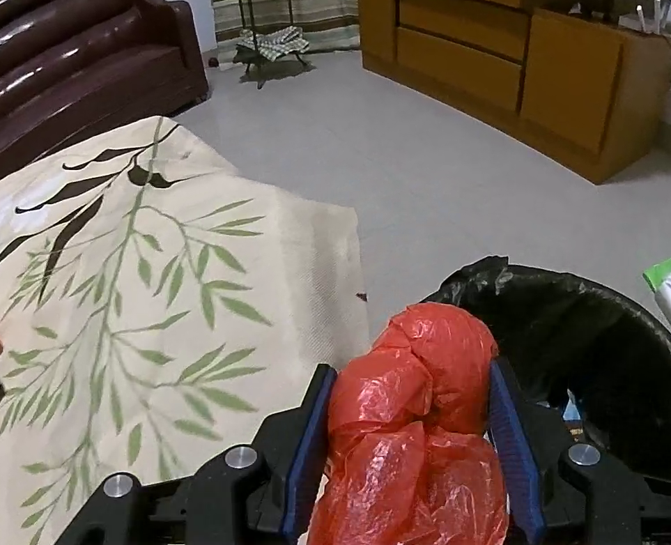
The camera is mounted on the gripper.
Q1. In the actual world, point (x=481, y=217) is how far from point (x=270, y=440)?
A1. I'd say 43.8 inches.

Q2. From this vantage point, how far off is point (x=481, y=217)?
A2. Its depth is about 43.6 inches.

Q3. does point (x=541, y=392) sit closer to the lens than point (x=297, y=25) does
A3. yes

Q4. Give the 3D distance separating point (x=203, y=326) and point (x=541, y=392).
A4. I'd say 11.5 inches.

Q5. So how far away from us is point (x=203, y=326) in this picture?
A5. Roughly 7.0 inches.

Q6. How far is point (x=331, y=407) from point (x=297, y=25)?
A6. Around 94.3 inches.

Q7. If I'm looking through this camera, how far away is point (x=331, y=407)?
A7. Estimated at 4.1 inches.

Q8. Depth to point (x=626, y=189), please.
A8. Its depth is about 44.1 inches.

